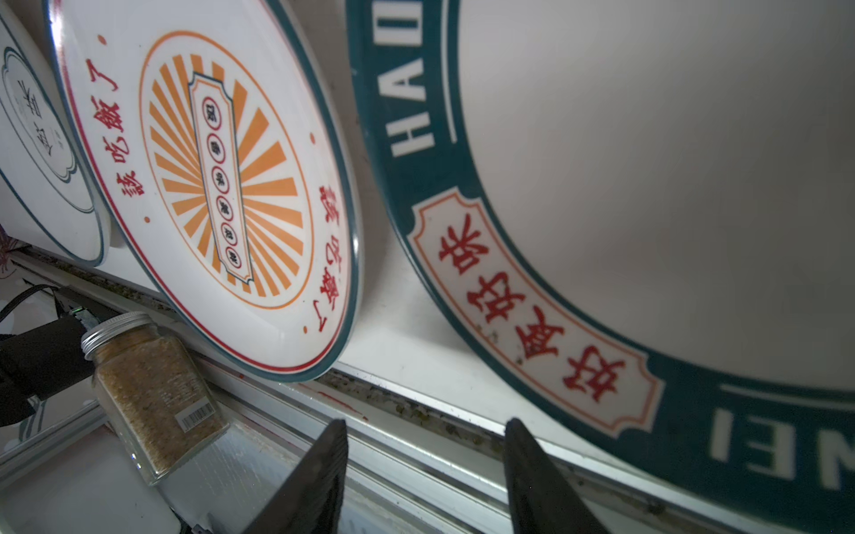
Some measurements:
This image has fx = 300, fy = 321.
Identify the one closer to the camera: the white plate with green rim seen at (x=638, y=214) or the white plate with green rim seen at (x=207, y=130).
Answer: white plate with green rim seen at (x=638, y=214)
